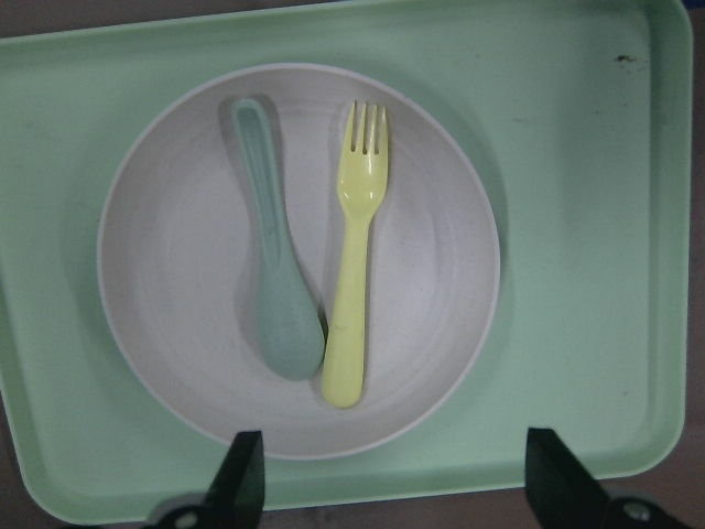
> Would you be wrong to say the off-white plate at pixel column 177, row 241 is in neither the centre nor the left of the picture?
yes
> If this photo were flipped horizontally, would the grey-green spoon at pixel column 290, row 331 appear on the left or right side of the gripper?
right
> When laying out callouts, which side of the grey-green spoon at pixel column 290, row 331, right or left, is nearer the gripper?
right
